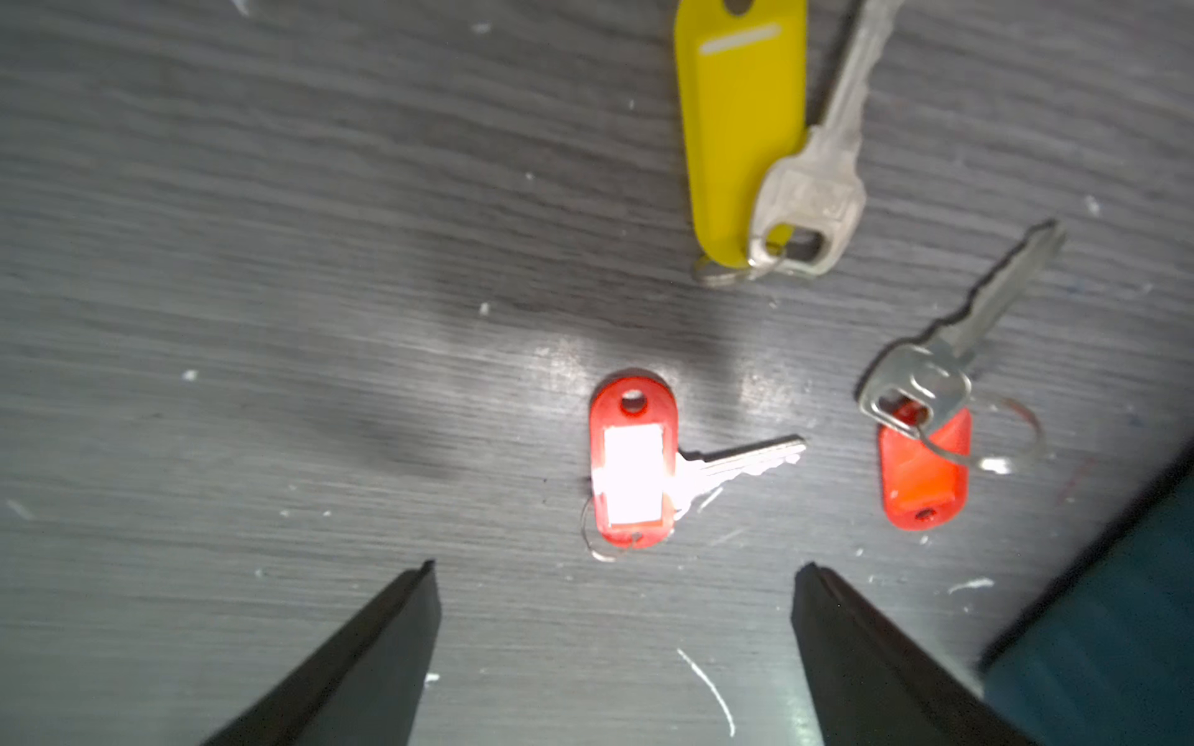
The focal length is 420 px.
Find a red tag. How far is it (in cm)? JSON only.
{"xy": [632, 413], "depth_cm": 10.2}
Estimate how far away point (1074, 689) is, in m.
0.139
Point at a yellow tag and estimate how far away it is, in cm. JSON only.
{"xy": [740, 55], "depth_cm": 6.9}
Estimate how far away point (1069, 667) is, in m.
0.140
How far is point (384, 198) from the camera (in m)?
0.079
